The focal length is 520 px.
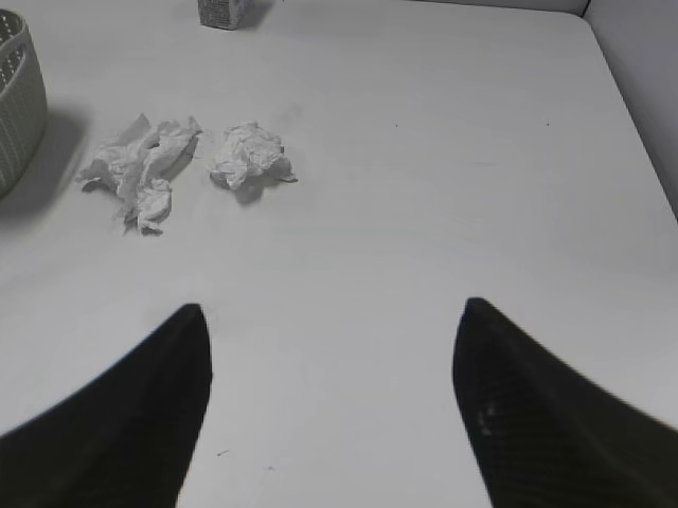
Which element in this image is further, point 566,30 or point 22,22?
point 566,30

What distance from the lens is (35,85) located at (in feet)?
1.357

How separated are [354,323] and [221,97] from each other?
0.266 meters

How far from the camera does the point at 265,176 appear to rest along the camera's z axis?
42.9 cm

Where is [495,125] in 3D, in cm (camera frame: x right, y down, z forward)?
(14.2, -10.1, 48.3)

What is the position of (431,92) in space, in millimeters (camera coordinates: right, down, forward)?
(88, -139, 510)

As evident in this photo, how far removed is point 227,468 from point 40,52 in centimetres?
45.6

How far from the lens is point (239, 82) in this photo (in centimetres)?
50.8

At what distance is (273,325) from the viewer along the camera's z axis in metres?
0.344

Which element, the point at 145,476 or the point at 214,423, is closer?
the point at 145,476

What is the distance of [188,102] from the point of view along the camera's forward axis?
485 millimetres

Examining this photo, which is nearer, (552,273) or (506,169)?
(552,273)

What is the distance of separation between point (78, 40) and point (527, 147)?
457 millimetres

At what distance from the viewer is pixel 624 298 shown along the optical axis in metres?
0.370

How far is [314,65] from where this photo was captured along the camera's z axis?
530 millimetres

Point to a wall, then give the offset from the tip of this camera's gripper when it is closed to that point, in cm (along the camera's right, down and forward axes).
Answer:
(636, 62), offset (29.6, -19.8, 40.4)

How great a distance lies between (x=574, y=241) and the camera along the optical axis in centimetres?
40.0

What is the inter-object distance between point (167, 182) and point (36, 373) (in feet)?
0.541
